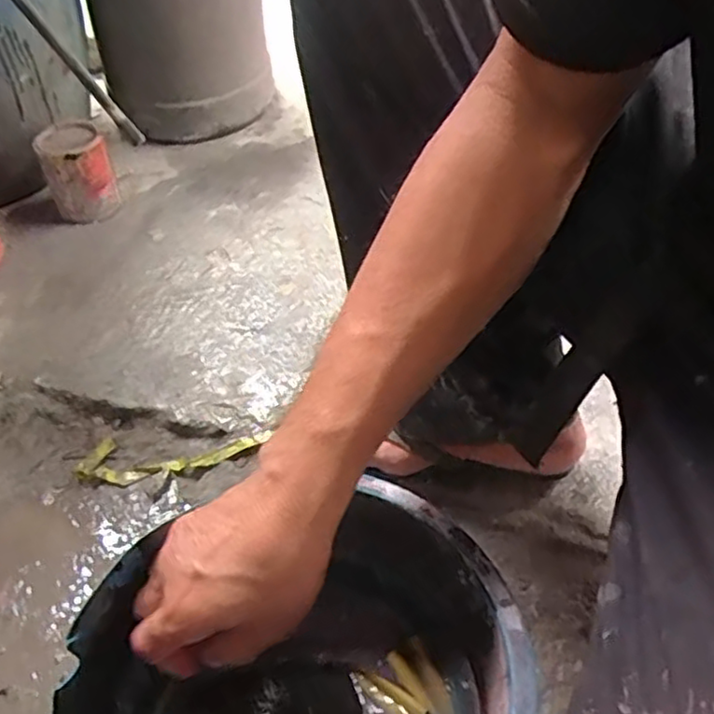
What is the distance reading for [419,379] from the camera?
366 millimetres

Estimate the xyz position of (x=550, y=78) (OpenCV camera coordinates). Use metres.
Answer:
(0.090, -0.129, 0.337)

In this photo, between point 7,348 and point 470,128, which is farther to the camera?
point 7,348

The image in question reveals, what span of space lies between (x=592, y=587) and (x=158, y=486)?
1.464 feet

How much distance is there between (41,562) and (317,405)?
0.46 meters

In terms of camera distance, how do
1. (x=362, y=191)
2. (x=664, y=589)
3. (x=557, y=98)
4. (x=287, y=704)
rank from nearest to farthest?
(x=664, y=589) < (x=557, y=98) < (x=287, y=704) < (x=362, y=191)

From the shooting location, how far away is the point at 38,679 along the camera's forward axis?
0.57 m

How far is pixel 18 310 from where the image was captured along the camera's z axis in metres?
0.85

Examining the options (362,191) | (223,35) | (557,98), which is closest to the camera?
(557,98)

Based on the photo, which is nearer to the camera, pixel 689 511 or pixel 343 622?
pixel 689 511

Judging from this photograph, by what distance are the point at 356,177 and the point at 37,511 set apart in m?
0.49

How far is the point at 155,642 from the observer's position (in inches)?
14.52

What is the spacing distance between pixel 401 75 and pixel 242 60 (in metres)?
0.77

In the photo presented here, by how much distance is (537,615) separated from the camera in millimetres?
615

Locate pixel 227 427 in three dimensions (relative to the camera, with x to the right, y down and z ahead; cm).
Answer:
(-14.4, 8.0, 74.5)

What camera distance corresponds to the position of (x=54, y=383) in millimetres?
774

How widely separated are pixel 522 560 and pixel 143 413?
43.8 centimetres

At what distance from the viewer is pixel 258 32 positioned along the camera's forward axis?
111.9 cm

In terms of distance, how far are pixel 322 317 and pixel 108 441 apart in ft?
0.97

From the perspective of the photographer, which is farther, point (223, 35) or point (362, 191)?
point (223, 35)

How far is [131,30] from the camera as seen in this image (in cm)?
103.6

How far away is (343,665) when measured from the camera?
0.49 meters

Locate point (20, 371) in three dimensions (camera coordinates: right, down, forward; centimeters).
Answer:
(-39.4, 1.8, 77.9)
